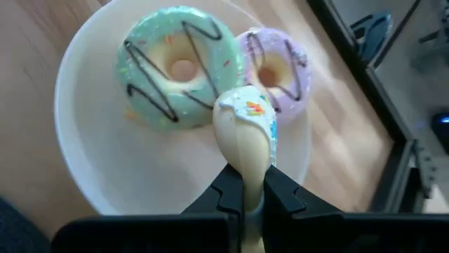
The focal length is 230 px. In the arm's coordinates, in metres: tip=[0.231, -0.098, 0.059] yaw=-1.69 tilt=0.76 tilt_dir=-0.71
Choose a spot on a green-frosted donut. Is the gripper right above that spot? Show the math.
Green-frosted donut: pixel (175, 70)
Where the gripper would land: (197, 173)
Gap right in the picture: about -0.029 m
Gap up in the picture: about 0.062 m
Picture right, in the arm's axes = (cos(yaw), sin(yaw)) = (cos(-1.69), sin(-1.69)) = (-0.119, -0.993)
Picture up, in the arm's axes = (-sin(yaw), cos(yaw)) = (0.993, -0.119)
Move = gap right * picture right + gap up * picture up = -0.029 * (-0.119, -0.993) + 0.062 * (0.993, -0.119) = (0.065, 0.021) m
Goal = tip + move = (0.231, -0.098) + (0.065, 0.021) = (0.296, -0.077) m
Distance to move = sqrt(0.065^2 + 0.021^2) = 0.068 m
Lined up (within 0.02 m)? 0.068 >= 0.02, so no
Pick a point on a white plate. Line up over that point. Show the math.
White plate: pixel (91, 169)
Where the gripper would land: (197, 173)
Gap right in the picture: about -0.068 m
Gap up in the picture: about 0.000 m
Picture right, in the arm's axes = (cos(yaw), sin(yaw)) = (cos(-1.69), sin(-1.69)) = (-0.119, -0.993)
Picture up, in the arm's axes = (-sin(yaw), cos(yaw)) = (0.993, -0.119)
Move = gap right * picture right + gap up * picture up = -0.068 * (-0.119, -0.993) + 0.000 * (0.993, -0.119) = (0.008, 0.068) m
Goal = tip + move = (0.231, -0.098) + (0.008, 0.068) = (0.239, -0.030) m
Distance to move = sqrt(0.008^2 + 0.068^2) = 0.068 m
Lined up to begin with (within 0.02 m)? 0.068 >= 0.02, so no
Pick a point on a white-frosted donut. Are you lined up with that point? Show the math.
White-frosted donut: pixel (244, 130)
Where the gripper would land: (197, 173)
Gap right in the picture: about -0.015 m (measured in the arm's xy plane; from this camera angle, the point appears right of the landing spot)
Gap up in the picture: about 0.011 m
Picture right, in the arm's axes = (cos(yaw), sin(yaw)) = (cos(-1.69), sin(-1.69)) = (-0.119, -0.993)
Picture up, in the arm's axes = (-sin(yaw), cos(yaw)) = (0.993, -0.119)
Move = gap right * picture right + gap up * picture up = -0.015 * (-0.119, -0.993) + 0.011 * (0.993, -0.119) = (0.013, 0.014) m
Goal = tip + move = (0.231, -0.098) + (0.013, 0.014) = (0.244, -0.084) m
Distance to move = sqrt(0.013^2 + 0.014^2) = 0.019 m
Lined up (within 0.02 m)? 0.019 < 0.02, so yes
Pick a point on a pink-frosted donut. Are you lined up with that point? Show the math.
Pink-frosted donut: pixel (277, 70)
Where the gripper would land: (197, 173)
Gap right in the picture: about 0.056 m
Gap up in the picture: about 0.085 m
Picture right, in the arm's axes = (cos(yaw), sin(yaw)) = (cos(-1.69), sin(-1.69)) = (-0.119, -0.993)
Picture up, in the arm's axes = (-sin(yaw), cos(yaw)) = (0.993, -0.119)
Move = gap right * picture right + gap up * picture up = 0.056 * (-0.119, -0.993) + 0.085 * (0.993, -0.119) = (0.078, -0.066) m
Goal = tip + move = (0.231, -0.098) + (0.078, -0.066) = (0.309, -0.164) m
Distance to move = sqrt(0.078^2 + (-0.066)^2) = 0.102 m
Lined up (within 0.02 m)? 0.102 >= 0.02, so no
